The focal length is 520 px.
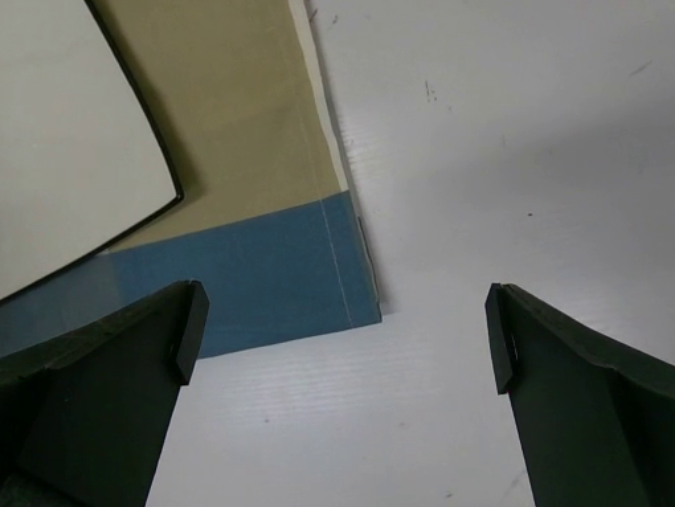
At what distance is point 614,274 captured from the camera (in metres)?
0.31

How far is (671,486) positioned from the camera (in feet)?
0.21

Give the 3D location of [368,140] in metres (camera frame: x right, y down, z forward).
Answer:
(0.020, -0.071, 0.325)

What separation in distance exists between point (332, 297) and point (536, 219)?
13.8cm

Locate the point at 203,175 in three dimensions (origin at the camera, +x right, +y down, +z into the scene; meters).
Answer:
(-0.089, -0.052, 0.349)

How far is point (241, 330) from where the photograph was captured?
0.36 m

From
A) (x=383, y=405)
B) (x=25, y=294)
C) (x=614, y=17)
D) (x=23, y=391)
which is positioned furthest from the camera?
(x=25, y=294)

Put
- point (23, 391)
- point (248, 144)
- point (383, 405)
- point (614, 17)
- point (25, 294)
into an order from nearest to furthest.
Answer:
point (23, 391) → point (614, 17) → point (248, 144) → point (383, 405) → point (25, 294)

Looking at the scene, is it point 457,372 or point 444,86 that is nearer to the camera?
point 444,86

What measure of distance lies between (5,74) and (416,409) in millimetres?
361

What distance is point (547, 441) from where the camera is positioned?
0.353 ft

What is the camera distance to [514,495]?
0.36 meters

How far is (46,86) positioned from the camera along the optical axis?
0.35m

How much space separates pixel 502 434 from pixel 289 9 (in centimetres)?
31.0

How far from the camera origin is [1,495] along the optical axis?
7.7 cm

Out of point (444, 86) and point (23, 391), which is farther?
point (444, 86)

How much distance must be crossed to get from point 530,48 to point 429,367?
211 millimetres

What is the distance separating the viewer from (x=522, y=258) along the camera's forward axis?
32.1 cm

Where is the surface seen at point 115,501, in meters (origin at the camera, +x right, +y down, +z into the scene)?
(-0.045, 0.050, 0.109)

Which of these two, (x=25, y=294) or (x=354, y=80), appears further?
(x=25, y=294)

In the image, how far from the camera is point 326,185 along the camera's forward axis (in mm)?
332

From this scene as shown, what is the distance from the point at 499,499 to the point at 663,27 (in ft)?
1.05

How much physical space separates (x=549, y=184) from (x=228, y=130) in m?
0.21
